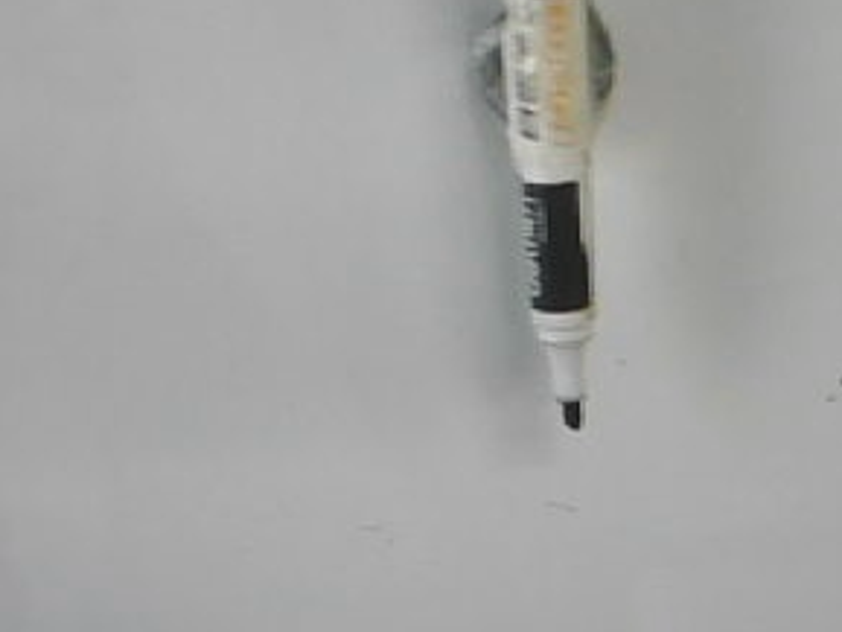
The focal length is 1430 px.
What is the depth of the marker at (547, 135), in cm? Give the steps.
Physical span ≈ 1.8 cm
Opposite edges: (508, 138), (592, 133)
Span in the image = √((592 - 508)² + (138 - 133)²) = 84 px
Depth = focal length × physical span / span in the image = 1430 × 1.8 / 84 = 30.6 cm
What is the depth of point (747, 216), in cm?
33.4
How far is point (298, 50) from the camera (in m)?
0.32
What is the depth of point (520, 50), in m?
0.30
